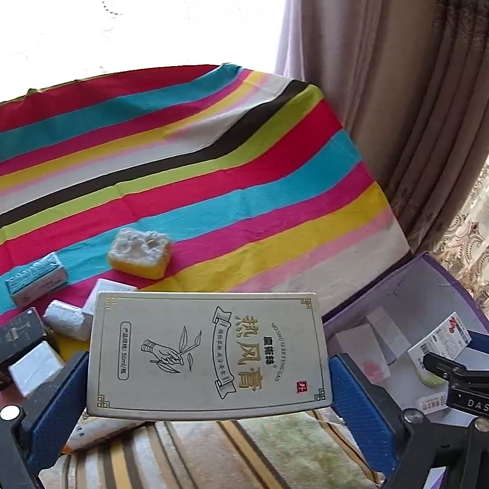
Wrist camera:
true width of the yellow sponge-like block - 66mm
front-most of the black box, the striped cloth at (x=240, y=164) - The black box
nearest to cam (the white cube at (x=40, y=364)|the yellow sponge-like block) - The white cube
